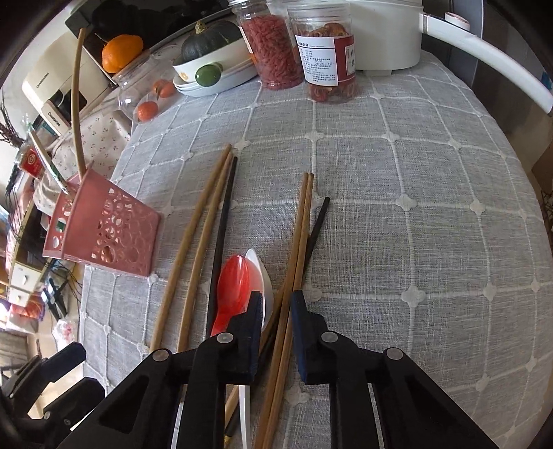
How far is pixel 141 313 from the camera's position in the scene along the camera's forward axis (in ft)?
0.543

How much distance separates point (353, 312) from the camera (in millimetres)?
124

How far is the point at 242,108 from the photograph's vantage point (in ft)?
0.725

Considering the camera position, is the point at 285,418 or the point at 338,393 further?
the point at 285,418

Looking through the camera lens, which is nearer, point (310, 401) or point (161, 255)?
point (310, 401)

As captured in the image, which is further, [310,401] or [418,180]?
[418,180]

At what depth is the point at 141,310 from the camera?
0.547 feet

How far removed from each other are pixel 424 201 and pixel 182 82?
34.9cm

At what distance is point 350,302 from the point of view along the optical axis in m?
0.126

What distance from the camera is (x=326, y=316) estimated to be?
0.418ft

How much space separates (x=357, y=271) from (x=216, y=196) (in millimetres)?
129

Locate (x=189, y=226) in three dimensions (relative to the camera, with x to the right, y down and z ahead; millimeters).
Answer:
(-77, -15, 174)

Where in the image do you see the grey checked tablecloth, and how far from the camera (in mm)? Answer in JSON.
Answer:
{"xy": [414, 207], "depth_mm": 133}

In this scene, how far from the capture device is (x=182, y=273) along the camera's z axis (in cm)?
16.5

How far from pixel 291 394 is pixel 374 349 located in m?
0.061

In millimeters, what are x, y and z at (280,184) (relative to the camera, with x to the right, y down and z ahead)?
(2, -48, 169)

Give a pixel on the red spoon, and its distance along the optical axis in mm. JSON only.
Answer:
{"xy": [235, 279], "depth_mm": 143}

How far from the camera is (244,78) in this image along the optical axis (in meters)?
0.231

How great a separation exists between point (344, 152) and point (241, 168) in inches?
3.71
